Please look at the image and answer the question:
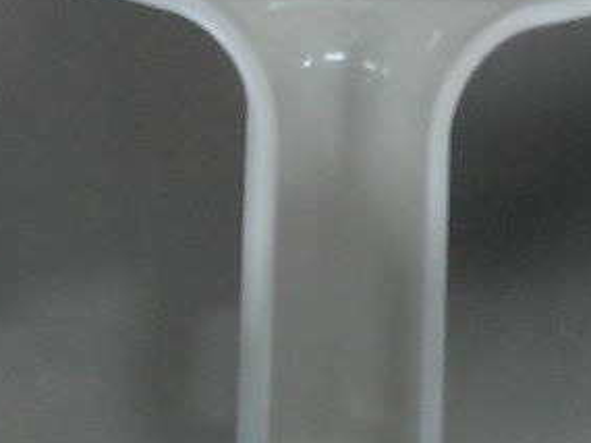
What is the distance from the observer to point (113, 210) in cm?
21.4

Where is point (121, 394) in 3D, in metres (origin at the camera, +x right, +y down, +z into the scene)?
(-0.041, 0.041, 0.225)

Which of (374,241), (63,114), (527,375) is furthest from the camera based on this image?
(527,375)

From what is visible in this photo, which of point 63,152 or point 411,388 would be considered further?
point 63,152

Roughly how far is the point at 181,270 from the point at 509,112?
3.18 inches

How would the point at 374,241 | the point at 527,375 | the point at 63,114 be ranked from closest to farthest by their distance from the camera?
1. the point at 374,241
2. the point at 63,114
3. the point at 527,375

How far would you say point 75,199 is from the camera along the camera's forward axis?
0.21m

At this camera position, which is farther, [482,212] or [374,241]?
[482,212]

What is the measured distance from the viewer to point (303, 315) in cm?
16.1

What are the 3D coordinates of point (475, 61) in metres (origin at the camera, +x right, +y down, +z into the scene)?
(0.030, -0.026, 0.162)

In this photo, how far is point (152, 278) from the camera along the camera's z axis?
219mm

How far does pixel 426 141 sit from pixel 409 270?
2.2 cm

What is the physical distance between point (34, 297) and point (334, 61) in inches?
3.82

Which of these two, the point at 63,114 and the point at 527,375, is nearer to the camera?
the point at 63,114

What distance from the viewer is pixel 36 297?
0.714 feet

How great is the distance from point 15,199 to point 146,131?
0.107ft

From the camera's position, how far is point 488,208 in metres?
0.22

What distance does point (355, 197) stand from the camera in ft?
0.53

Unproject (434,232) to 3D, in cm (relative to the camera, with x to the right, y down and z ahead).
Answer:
(2.3, 0.2, 16.5)

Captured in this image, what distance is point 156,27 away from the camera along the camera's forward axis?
0.679 feet

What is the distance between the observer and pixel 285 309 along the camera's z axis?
16.0cm

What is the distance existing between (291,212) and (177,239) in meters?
0.06

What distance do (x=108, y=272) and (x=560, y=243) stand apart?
4.08 inches
